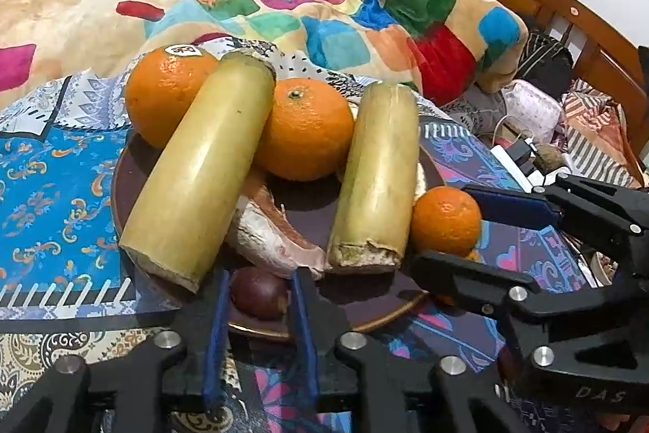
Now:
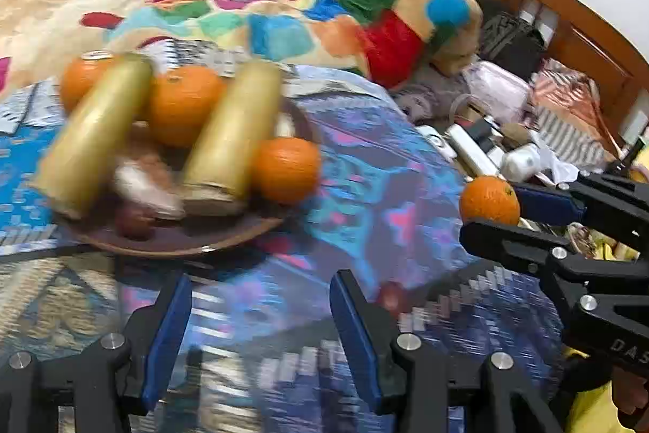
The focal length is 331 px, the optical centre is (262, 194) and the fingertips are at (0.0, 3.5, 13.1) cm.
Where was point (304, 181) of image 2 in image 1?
[470, 242]
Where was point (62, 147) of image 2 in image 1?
[165, 185]
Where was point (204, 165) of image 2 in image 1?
[370, 221]
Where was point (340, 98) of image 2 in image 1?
[431, 124]
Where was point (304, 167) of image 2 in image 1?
[471, 226]
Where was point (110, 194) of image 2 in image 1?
[225, 250]
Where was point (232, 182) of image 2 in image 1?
[397, 242]
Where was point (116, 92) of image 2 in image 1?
[234, 108]
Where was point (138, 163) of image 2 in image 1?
[255, 203]
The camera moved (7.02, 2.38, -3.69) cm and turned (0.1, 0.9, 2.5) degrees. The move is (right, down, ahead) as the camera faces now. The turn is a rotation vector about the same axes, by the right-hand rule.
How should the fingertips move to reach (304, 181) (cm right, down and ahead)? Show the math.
Match in image 1: (470, 242)
Lens distortion: too large to triangulate
Depth ≈ 16.5 cm
Right of the camera = (x − centre x) × depth ÷ focal length = (304 − 262) × 16.5 ÷ 331 = 2.1 cm
Down from the camera = (y − centre y) × depth ÷ focal length = (181 − 194) × 16.5 ÷ 331 = -0.6 cm
From the fingertips = (right, down, depth) − fingertips = (2.1, -0.6, 16.5) − (0.0, 3.5, 13.1) = (2.1, -4.1, 3.4) cm
Is that point where the fingertips would close? no
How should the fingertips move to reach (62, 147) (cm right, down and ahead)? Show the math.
Match in image 1: (165, 185)
Lens distortion: too large to triangulate
Depth ≈ 14.8 cm
Right of the camera ≈ -10.4 cm
Down from the camera ≈ -2.4 cm
From the fingertips = (right, down, depth) − fingertips = (-10.4, -2.4, 14.8) − (0.0, 3.5, 13.1) = (-10.4, -5.9, 1.7) cm
Is that point where the fingertips would close? no
